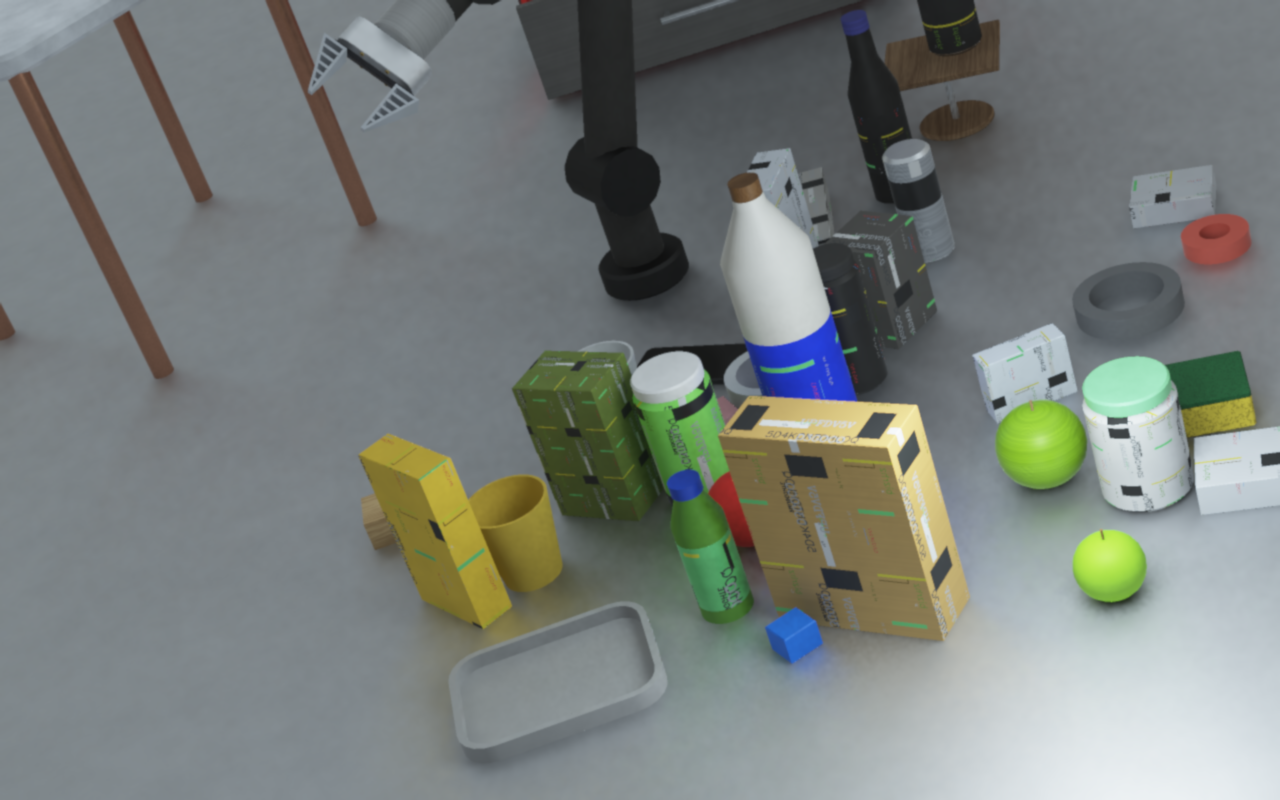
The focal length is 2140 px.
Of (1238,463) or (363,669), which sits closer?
(1238,463)

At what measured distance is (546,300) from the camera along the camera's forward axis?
8.533ft

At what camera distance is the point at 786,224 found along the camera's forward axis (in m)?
2.005

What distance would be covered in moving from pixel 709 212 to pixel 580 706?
3.020ft

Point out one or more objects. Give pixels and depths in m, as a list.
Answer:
- bottle (873, 101): 2.474 m

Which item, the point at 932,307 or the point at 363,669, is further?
the point at 932,307

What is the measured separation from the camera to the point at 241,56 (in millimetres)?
3714

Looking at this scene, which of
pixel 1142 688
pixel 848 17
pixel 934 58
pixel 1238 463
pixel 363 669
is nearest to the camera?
pixel 1142 688

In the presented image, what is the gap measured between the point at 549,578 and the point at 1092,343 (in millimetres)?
597

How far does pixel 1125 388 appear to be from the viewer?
1.867 metres

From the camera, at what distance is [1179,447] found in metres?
1.883

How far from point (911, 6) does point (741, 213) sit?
113.4cm

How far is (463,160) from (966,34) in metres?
0.792

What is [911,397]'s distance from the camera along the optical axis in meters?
2.180

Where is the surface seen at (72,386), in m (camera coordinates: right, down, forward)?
(-0.741, -0.018, 2.798)

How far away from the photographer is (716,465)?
2.091m

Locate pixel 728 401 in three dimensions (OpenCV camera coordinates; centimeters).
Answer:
(9.1, 0.2, 219.8)

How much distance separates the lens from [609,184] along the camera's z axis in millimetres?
2449
